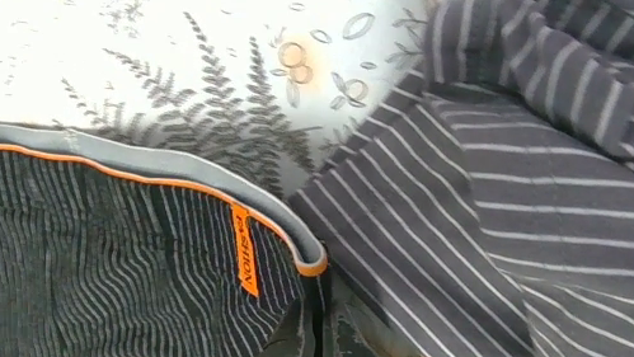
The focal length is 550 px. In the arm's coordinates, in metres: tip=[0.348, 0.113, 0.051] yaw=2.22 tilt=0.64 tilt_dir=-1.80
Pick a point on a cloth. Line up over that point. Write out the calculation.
Cloth: pixel (581, 210)
Spot straight below the gripper: (366, 262)
Offset right in the image: about 0.060 m
Offset up in the image: about 0.036 m
Image right, in the arm's axes = (cos(yaw), sin(yaw)) = (cos(2.22), sin(2.22)) = (-0.605, 0.797)
Image up, in the arm's axes = (-sin(yaw), cos(yaw)) = (-0.797, -0.605)
Move = offset right * image right + offset up * image up = 0.060 * (-0.605, 0.797) + 0.036 * (-0.797, -0.605) = (-0.065, 0.026) m
Target = tip + move = (0.348, 0.113) + (-0.065, 0.026) = (0.283, 0.139) m
Distance to move = sqrt((-0.065)^2 + 0.026^2) = 0.070 m
Lined up before the move (within 0.02 m)? 0.070 >= 0.02, so no
